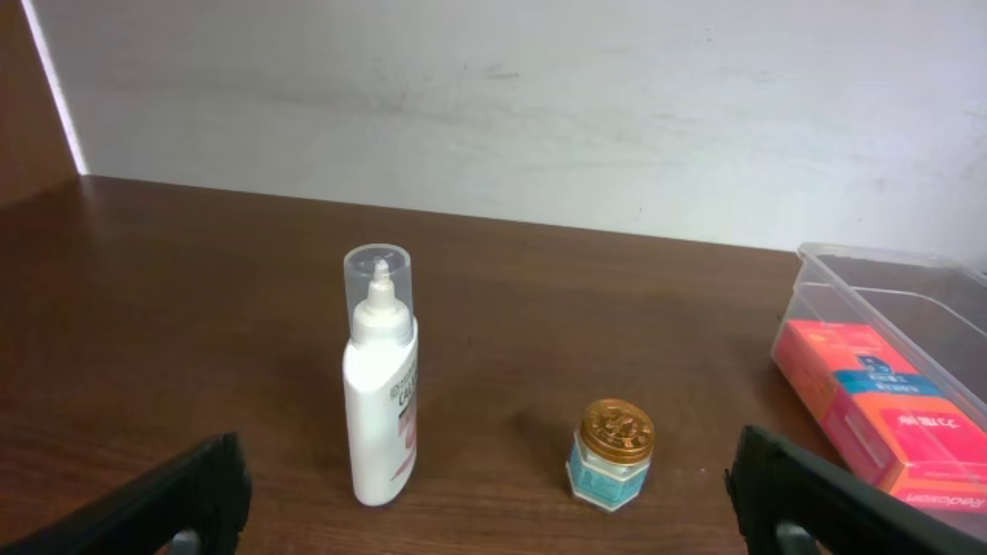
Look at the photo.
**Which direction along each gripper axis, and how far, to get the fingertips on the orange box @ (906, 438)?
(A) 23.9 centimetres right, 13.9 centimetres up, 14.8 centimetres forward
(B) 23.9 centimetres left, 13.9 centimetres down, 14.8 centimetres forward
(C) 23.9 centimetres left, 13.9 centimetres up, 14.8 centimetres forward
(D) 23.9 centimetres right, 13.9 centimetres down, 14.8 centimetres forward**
(D)

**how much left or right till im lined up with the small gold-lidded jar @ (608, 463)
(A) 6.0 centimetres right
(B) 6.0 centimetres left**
(A)

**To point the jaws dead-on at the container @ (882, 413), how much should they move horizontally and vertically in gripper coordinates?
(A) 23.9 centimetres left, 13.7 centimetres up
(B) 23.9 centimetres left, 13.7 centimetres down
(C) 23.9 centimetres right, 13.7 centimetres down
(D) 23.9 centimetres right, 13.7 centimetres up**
(C)

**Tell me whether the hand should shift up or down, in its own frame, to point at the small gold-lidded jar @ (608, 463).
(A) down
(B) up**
(A)

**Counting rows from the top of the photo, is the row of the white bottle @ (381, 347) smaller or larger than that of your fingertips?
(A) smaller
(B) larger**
(A)

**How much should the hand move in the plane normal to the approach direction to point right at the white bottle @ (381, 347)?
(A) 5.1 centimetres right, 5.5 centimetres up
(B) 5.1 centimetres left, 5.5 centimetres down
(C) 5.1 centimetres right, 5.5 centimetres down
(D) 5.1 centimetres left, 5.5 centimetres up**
(B)

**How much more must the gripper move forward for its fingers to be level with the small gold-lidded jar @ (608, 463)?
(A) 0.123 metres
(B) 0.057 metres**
(A)

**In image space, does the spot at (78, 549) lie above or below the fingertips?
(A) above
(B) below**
(B)

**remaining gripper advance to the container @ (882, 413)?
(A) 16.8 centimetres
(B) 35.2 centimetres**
(A)

